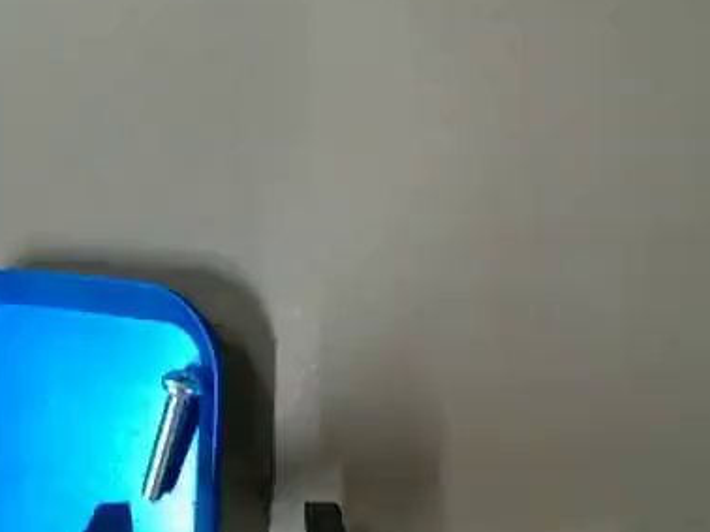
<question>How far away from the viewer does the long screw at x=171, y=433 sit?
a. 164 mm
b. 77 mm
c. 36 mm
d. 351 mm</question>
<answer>a</answer>
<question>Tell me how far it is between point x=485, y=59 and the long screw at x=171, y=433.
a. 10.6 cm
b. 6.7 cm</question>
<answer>a</answer>
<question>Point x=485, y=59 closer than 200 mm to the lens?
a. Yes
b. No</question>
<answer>a</answer>
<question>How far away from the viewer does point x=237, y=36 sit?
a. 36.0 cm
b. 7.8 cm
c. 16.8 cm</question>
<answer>c</answer>
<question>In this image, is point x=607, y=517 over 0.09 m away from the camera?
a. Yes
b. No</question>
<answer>a</answer>
